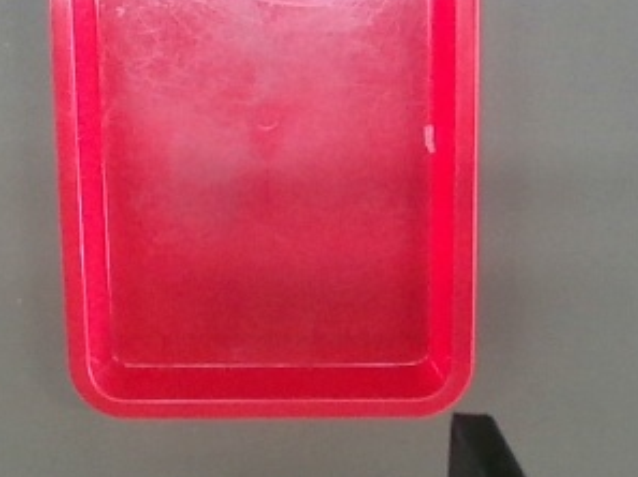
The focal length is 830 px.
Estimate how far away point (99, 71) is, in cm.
55.0
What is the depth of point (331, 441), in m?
0.58
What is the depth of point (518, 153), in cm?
54.9
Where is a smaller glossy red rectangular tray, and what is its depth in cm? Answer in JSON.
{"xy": [267, 56], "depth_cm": 54.5}
